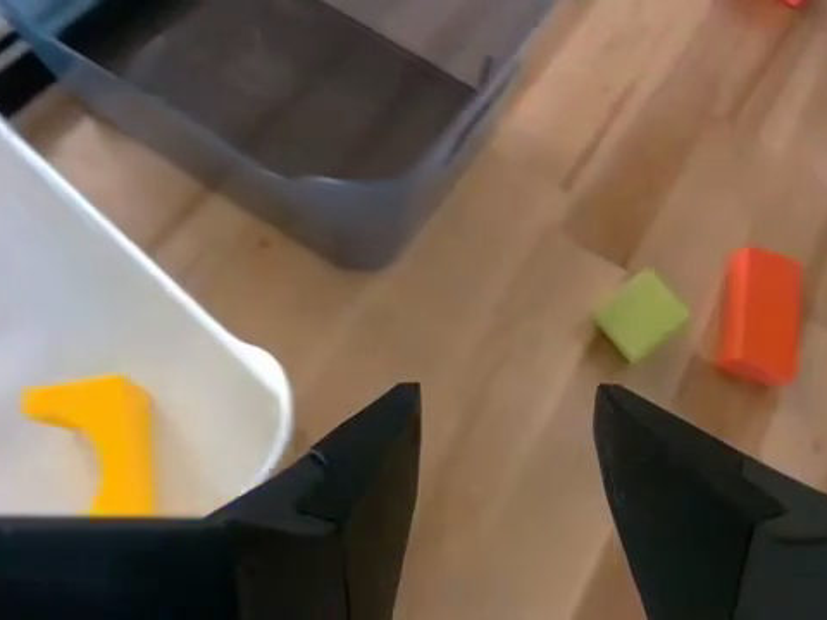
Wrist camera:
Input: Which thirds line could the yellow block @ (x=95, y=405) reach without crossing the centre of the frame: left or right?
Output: Left
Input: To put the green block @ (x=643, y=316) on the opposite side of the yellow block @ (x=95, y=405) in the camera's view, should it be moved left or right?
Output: Left
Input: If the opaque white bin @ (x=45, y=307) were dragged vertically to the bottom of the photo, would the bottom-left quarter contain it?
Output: Yes
